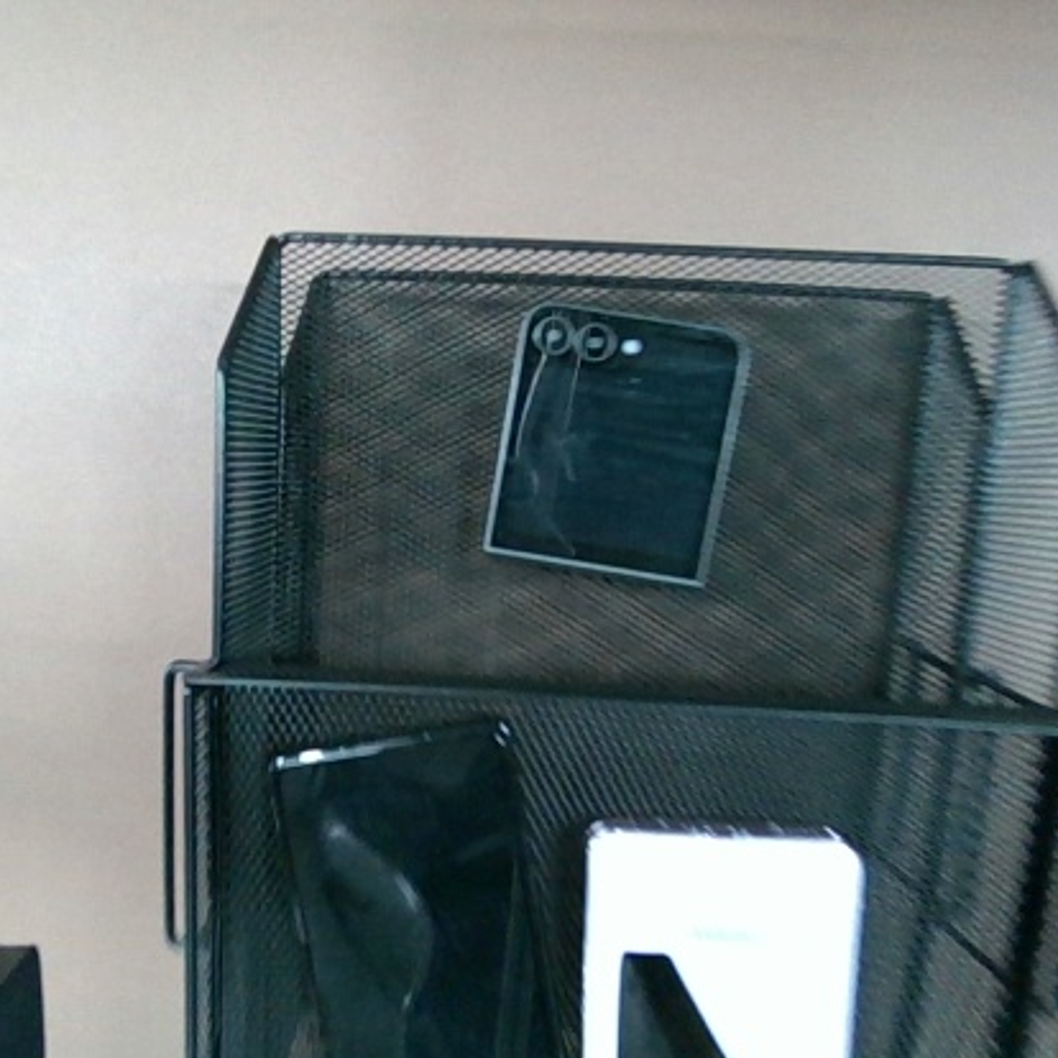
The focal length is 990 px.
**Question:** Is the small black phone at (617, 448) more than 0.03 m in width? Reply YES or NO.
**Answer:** YES

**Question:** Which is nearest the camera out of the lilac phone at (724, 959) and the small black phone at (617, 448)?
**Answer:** the lilac phone

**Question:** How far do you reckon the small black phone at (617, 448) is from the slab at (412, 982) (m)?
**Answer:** 0.178 m

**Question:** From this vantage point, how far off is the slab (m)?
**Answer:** 0.292 m

